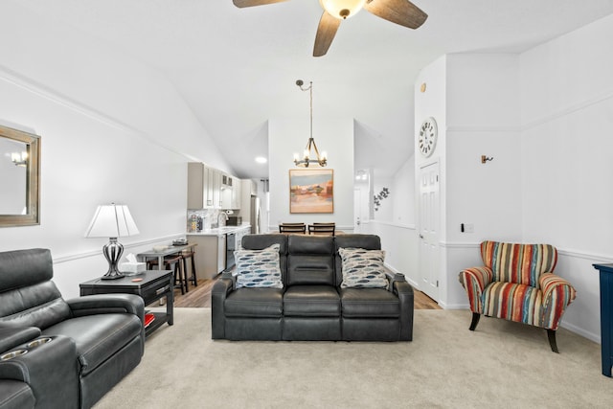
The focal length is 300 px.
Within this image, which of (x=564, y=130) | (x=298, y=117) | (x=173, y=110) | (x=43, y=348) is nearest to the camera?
(x=43, y=348)

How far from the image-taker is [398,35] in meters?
3.51

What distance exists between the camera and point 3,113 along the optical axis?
2.33m

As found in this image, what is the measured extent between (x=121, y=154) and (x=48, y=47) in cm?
129

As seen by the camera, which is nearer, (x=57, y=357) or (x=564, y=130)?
(x=57, y=357)

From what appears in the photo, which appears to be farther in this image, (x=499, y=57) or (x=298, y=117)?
(x=298, y=117)

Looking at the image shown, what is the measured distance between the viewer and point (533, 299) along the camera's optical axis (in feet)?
8.98

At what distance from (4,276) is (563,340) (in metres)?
4.57

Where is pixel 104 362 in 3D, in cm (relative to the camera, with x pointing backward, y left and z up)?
(-196, 131, -102)

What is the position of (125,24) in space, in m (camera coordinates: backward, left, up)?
(-3.22, 1.93, 1.92)

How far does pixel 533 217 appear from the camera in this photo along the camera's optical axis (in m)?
3.65

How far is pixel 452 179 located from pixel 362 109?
2.66m

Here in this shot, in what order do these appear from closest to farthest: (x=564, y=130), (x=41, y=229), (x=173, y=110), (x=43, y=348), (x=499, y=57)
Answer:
(x=43, y=348) < (x=41, y=229) < (x=564, y=130) < (x=499, y=57) < (x=173, y=110)

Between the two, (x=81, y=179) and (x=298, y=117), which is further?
(x=298, y=117)

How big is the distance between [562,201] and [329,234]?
125 inches

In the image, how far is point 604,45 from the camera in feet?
9.44

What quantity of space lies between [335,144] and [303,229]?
2.08 meters

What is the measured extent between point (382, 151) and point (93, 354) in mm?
6869

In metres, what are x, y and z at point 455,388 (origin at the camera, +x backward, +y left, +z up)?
(-2.08, -1.03, -1.27)

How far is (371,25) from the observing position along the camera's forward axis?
3.33 meters

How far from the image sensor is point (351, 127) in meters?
6.28

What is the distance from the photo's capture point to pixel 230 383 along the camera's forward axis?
7.00 ft

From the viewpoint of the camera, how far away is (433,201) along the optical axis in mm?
4156
